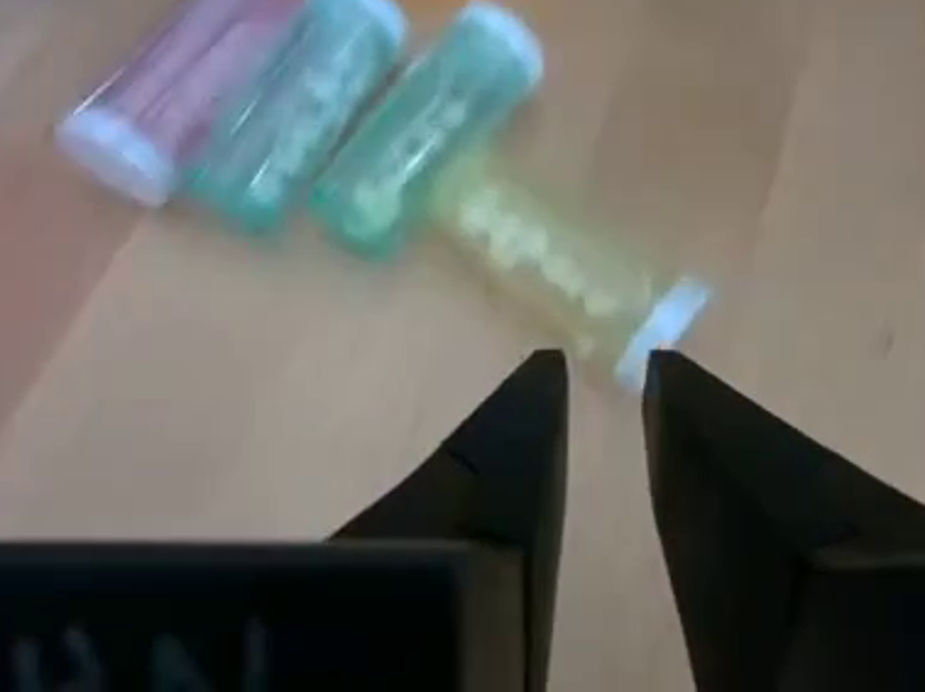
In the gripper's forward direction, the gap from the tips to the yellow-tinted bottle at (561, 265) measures 8 cm.
